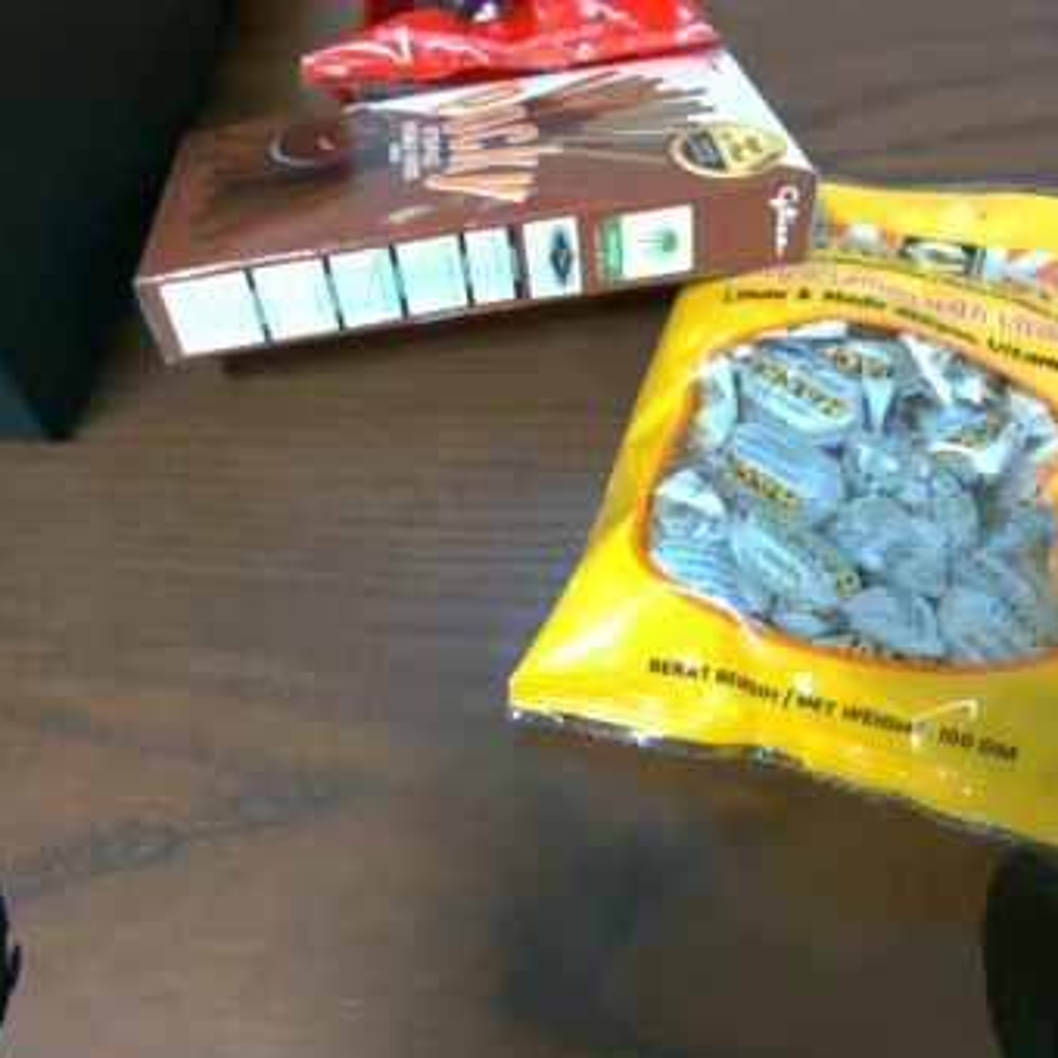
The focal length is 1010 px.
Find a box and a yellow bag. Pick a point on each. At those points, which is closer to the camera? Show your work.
Box: at (471, 200), depth ≈ 21.8 cm
Yellow bag: at (838, 617), depth ≈ 17.7 cm
Compare the depths: 17.7 < 21.8
Closer: yellow bag
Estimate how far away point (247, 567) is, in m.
0.221
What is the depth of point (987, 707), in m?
0.168
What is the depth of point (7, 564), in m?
0.225
